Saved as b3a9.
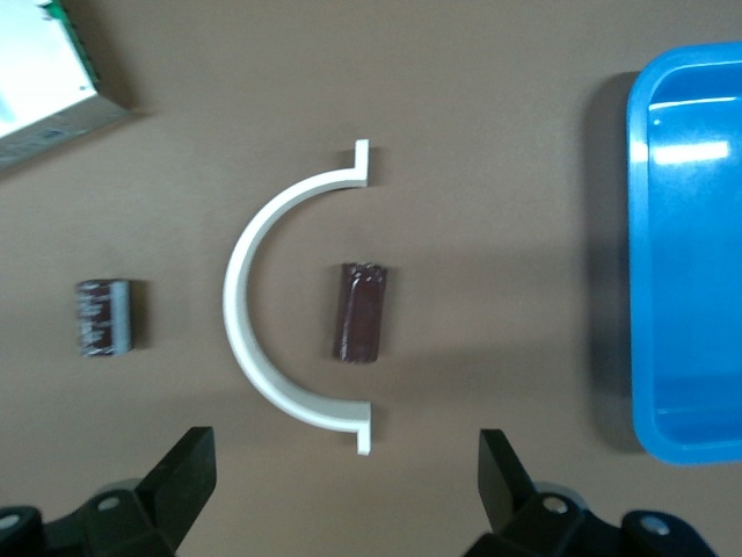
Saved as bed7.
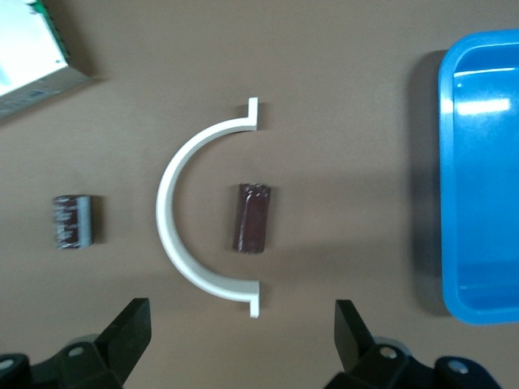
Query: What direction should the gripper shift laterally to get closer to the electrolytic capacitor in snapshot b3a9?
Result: Left.
